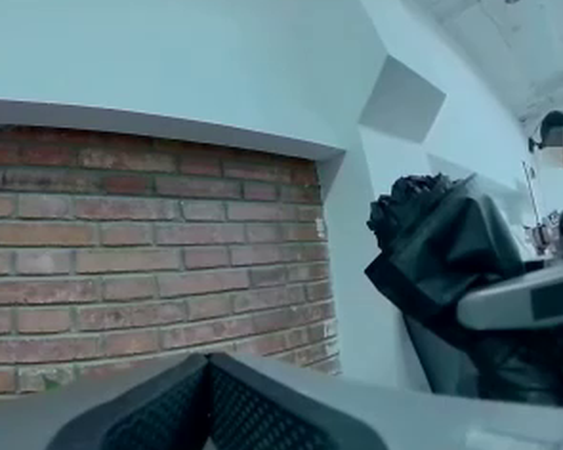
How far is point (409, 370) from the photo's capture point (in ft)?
2.480

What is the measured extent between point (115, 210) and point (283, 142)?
1.434 ft

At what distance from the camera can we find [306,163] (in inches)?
36.49

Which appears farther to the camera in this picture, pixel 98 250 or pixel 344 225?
pixel 344 225

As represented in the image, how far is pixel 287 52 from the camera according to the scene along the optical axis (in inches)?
30.13

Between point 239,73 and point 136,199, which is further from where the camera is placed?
point 239,73

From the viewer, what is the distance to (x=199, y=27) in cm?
58.6

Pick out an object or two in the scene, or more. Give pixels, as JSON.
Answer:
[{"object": "umbrella", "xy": [466, 285]}]

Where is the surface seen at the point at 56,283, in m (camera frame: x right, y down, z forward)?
(-0.419, 0.122, 0.435)

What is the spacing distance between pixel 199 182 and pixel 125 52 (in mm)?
343

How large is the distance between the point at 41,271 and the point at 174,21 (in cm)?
63.3

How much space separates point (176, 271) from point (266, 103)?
0.450 metres

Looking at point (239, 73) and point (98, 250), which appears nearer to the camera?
point (98, 250)

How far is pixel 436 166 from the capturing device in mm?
1125

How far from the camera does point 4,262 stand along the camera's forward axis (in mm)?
374

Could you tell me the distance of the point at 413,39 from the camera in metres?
0.929

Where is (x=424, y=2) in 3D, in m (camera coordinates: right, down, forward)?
(0.907, -1.231, 1.411)

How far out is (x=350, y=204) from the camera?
859mm
